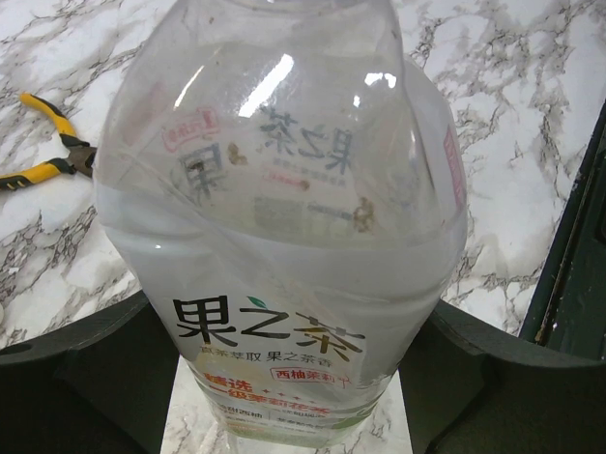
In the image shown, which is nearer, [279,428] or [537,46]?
[279,428]

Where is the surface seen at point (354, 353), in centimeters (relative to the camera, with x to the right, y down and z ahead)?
(1.3, 3.2, 9.5)

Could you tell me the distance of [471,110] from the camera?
1.333ft

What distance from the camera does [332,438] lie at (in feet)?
0.500

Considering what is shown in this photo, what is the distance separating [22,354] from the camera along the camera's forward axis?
68mm

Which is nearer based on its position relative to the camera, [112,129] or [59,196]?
[112,129]

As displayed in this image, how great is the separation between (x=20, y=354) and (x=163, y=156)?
4.5 centimetres

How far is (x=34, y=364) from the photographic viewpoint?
0.200ft

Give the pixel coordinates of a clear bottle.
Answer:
(283, 217)

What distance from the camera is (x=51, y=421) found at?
0.065m

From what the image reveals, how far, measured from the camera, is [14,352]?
0.232ft

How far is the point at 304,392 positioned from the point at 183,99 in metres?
0.089

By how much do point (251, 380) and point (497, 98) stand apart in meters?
0.422

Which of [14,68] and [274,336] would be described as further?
[14,68]

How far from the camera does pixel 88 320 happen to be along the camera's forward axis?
0.093m

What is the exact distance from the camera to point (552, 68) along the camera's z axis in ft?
1.419

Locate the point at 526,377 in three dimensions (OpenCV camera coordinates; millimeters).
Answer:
(34, 23, 57)

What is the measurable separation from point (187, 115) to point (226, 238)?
0.086ft
